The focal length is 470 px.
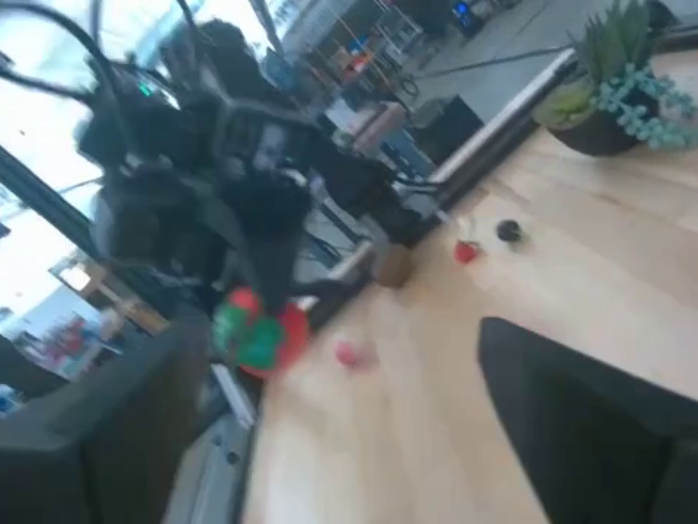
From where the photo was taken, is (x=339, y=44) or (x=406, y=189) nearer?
(x=406, y=189)

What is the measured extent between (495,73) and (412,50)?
920mm

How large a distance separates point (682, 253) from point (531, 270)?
5.12 inches

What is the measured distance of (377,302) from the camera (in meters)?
0.67

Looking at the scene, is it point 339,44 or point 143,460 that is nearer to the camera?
point 143,460

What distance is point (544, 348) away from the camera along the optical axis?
8.8 cm

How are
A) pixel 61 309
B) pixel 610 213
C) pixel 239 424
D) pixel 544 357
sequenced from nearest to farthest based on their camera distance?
pixel 544 357, pixel 610 213, pixel 239 424, pixel 61 309

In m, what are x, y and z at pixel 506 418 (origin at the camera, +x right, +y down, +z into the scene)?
(0.032, 0.032, 0.099)

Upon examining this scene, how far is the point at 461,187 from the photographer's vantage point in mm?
708

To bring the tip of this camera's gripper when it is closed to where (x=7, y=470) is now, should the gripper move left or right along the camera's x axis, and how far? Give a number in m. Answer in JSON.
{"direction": "left", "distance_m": 0.031}

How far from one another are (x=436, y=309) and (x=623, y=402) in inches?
18.60

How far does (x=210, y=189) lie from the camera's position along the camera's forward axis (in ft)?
0.78

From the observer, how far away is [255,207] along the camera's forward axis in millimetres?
232

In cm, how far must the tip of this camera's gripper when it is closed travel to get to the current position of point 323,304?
65.7

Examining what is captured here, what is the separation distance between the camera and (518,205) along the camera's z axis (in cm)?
56.6

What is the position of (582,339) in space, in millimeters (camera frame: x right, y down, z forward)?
(167, 56, 355)

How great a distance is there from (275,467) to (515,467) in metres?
0.32

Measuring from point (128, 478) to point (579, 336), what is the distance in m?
0.36

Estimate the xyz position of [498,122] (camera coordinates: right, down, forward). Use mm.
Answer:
(232, -218, 761)

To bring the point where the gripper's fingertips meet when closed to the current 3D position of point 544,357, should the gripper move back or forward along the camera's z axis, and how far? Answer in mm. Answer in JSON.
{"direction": "back", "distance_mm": 23}

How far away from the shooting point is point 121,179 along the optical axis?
10.01 inches

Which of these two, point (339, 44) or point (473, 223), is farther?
point (339, 44)

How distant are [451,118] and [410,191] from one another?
1952mm

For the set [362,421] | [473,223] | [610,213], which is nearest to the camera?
[610,213]

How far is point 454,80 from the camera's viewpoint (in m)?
4.23

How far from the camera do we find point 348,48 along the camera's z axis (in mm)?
3959

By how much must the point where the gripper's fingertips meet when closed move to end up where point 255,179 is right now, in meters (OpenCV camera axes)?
(-0.050, -0.061, 0.133)
